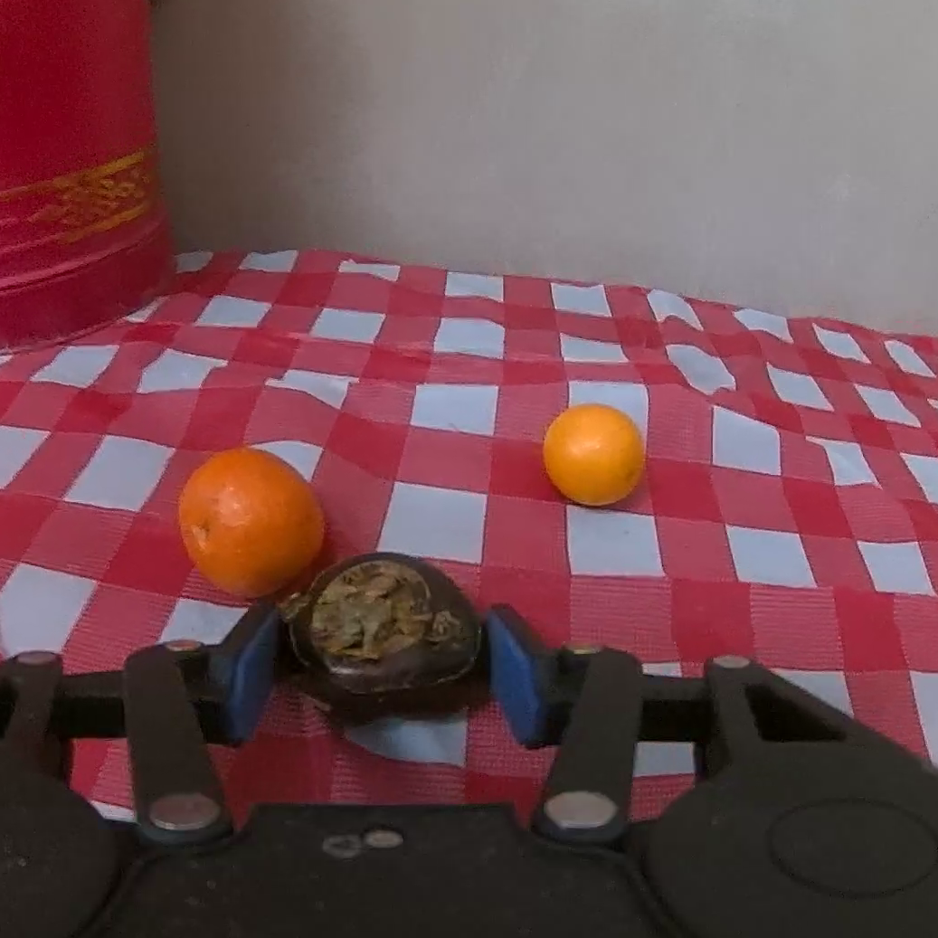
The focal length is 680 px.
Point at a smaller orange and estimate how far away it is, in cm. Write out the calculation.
Location: (594, 454)
Edges: (542, 455), (646, 455)
Apparent span = 646 − 542 = 104 px
True span ≈ 3.3 cm
Depth = focal length × true span ÷ apparent span = 680 × 3.3 ÷ 104 = 21.6 cm
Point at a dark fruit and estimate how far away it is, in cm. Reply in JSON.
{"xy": [384, 642], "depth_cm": 12.2}
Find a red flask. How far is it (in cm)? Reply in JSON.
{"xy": [23, 118], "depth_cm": 22.9}
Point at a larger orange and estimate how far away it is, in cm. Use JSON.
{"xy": [253, 520], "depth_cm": 16.1}
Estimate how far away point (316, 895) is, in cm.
4.7
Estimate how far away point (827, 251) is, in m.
0.33
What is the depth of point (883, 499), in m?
0.21
